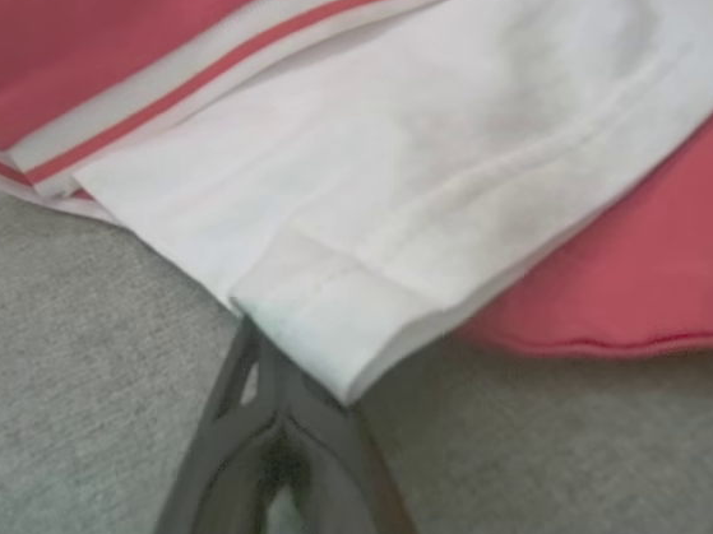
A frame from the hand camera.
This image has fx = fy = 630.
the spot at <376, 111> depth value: 12 centimeters
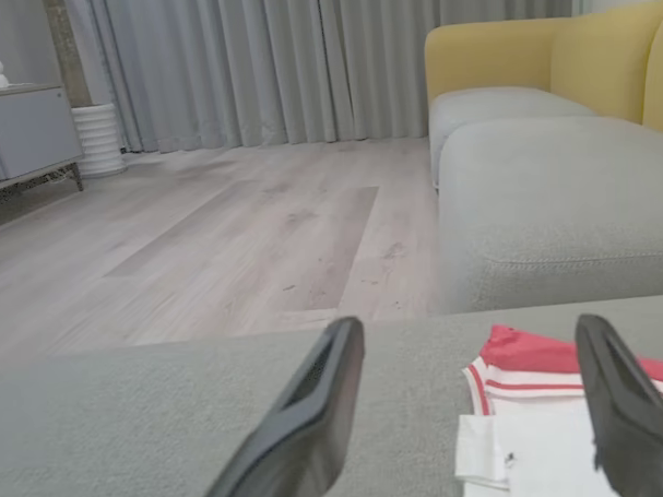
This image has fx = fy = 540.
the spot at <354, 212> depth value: 206 centimeters
